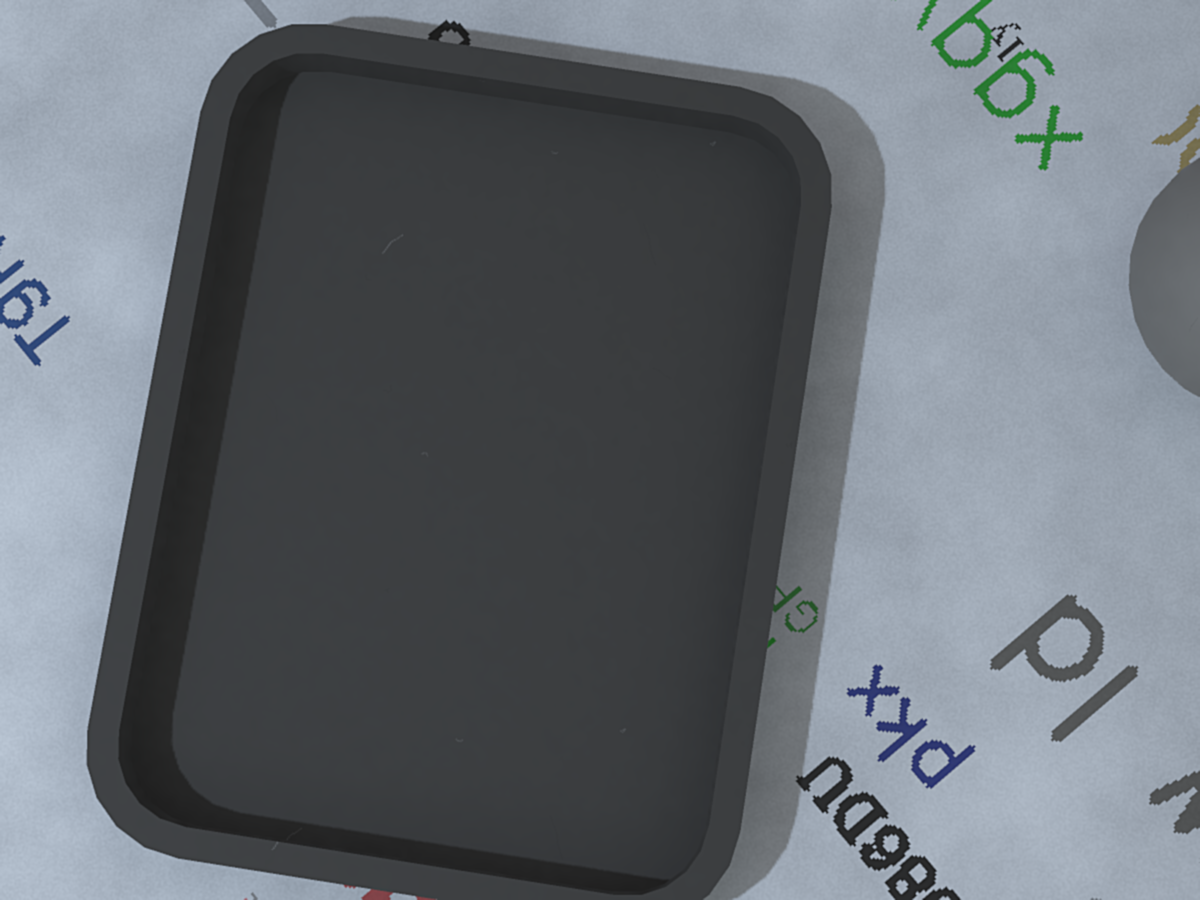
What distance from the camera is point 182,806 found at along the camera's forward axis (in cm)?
59.0

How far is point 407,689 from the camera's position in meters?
0.594

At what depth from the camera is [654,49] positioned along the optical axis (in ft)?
2.030

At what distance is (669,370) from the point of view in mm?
605

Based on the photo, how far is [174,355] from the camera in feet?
1.933

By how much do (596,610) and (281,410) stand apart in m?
0.093

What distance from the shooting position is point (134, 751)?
592 millimetres

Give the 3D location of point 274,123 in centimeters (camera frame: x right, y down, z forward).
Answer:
(-8.3, -8.3, 61.3)

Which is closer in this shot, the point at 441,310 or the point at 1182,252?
the point at 1182,252

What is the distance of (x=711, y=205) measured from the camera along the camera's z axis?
0.610 m

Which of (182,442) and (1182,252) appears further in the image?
(182,442)

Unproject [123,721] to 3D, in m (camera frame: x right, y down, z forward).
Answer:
(-0.115, 0.065, 0.581)

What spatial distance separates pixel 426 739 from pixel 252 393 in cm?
9.7

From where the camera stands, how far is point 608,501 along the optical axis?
600mm

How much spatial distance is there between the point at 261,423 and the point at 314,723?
7.6 cm

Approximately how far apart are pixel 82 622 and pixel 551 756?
121 mm

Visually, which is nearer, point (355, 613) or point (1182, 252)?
point (1182, 252)
